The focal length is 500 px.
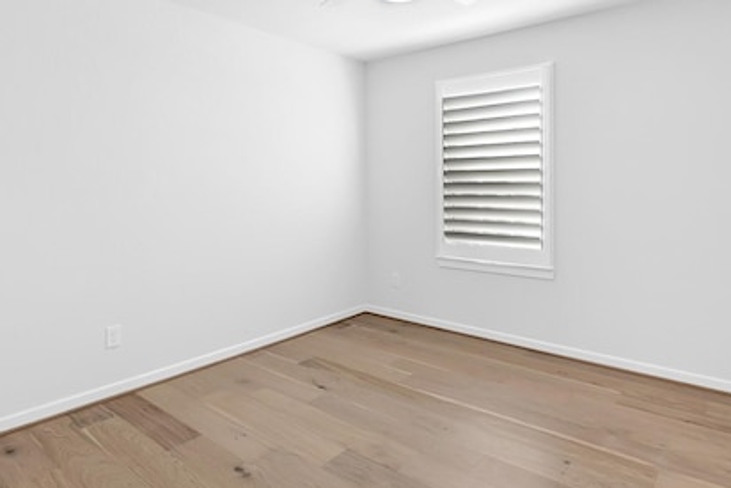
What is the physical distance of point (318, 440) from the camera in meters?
2.52

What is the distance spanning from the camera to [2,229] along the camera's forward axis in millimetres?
2428

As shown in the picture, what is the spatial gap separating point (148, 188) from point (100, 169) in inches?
12.3

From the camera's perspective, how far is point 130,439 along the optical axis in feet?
8.20

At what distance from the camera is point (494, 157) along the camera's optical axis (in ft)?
12.6

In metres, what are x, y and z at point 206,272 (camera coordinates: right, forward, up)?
(-1.08, 3.39, -0.18)

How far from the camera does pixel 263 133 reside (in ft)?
12.0

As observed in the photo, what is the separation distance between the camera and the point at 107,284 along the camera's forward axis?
2.87m

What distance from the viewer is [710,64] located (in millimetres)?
2928

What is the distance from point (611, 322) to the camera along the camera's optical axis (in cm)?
348

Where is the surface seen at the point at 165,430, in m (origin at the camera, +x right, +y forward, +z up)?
(-1.01, 2.59, -0.93)

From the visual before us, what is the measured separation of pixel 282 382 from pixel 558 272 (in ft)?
6.66

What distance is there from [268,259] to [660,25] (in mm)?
3038

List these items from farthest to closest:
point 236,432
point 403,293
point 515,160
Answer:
point 403,293 > point 515,160 > point 236,432

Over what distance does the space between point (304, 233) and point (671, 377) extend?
2667 millimetres

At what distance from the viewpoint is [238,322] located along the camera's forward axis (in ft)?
12.0

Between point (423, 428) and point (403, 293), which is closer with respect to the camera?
point (423, 428)

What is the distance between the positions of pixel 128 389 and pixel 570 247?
3.00m

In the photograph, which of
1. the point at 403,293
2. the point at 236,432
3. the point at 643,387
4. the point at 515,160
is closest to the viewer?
the point at 236,432

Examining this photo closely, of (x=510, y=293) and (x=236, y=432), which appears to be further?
(x=510, y=293)

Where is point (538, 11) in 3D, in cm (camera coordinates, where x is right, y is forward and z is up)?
(115, 326, 155)

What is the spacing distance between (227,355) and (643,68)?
10.9 feet

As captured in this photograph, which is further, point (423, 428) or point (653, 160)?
point (653, 160)
